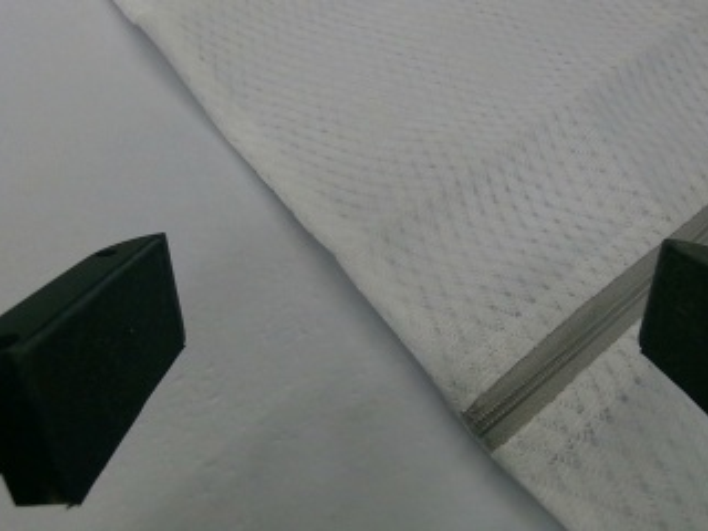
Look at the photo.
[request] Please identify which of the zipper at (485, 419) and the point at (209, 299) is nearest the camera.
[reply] Looking at the zipper at (485, 419) and the point at (209, 299), the camera sits closer to the zipper at (485, 419).
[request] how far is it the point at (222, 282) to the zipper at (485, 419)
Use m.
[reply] A straight line from the point at (222, 282) to the zipper at (485, 419) would be 0.091 m long.
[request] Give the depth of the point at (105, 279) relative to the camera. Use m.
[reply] From the lens, the point at (105, 279) is about 0.075 m away.
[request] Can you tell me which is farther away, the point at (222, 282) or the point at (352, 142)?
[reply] Between the point at (352, 142) and the point at (222, 282), the one that lies farther from the camera is the point at (352, 142).
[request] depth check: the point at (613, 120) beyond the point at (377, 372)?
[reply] Yes
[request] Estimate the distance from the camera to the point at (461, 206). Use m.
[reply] The depth of the point at (461, 206) is 0.167 m.
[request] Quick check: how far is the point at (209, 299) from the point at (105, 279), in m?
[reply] The distance separating the point at (209, 299) and the point at (105, 279) is roughly 0.081 m.
